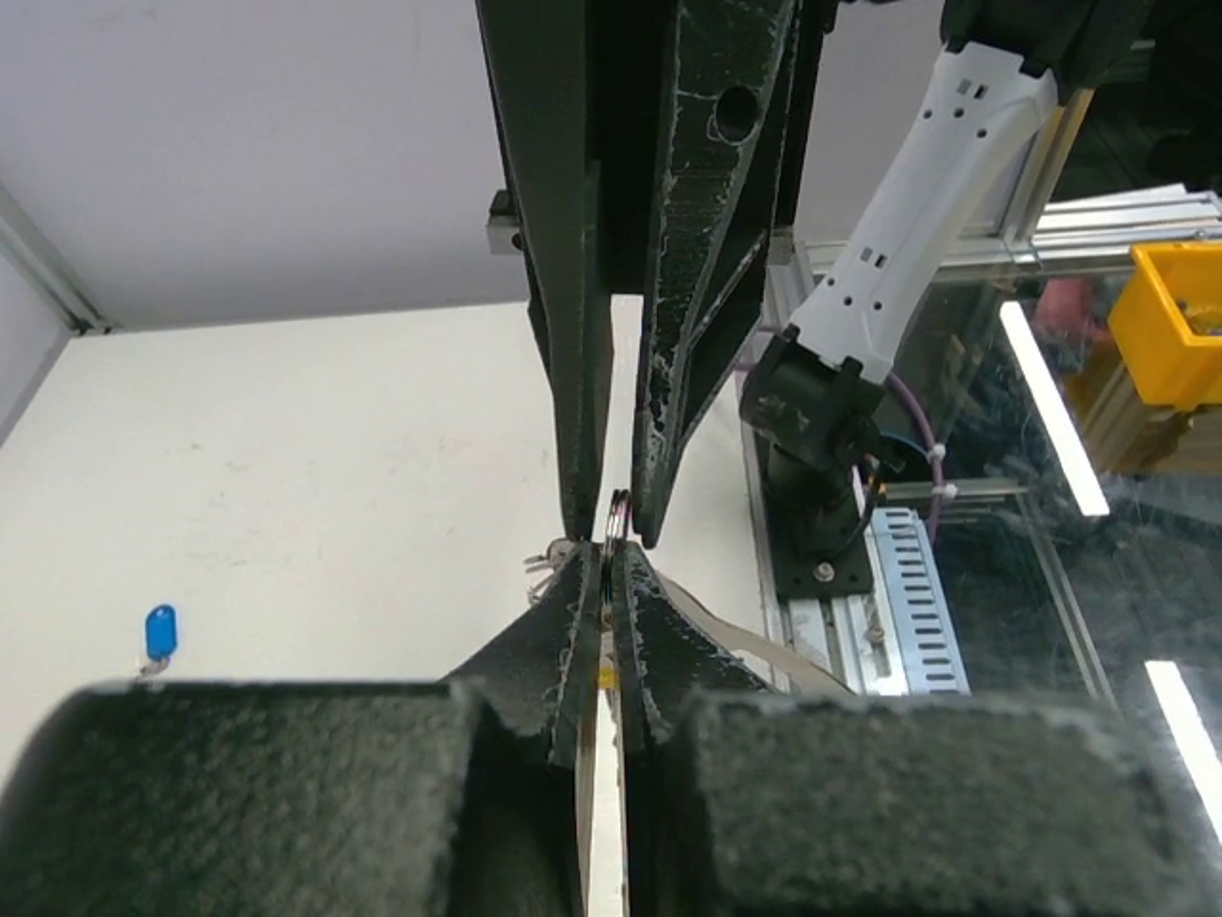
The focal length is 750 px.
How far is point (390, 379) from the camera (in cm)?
71.3
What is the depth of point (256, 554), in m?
0.61
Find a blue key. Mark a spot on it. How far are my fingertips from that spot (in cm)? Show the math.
Where the fingertips would meet: pixel (612, 557), depth ≈ 14.9 cm
Blue key: pixel (163, 621), depth ≈ 57.0 cm
Forward = object depth − fingertip depth = 57.0 − 14.9 = 42.1 cm
Right of the fingertips ≈ -34.5 cm
Down from the fingertips ≈ 10.2 cm
Total distance = √(forward² + right² + down²) = √(42.1² + (-34.5)² + 10.2²) = 55.4 cm
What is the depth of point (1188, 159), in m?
1.72
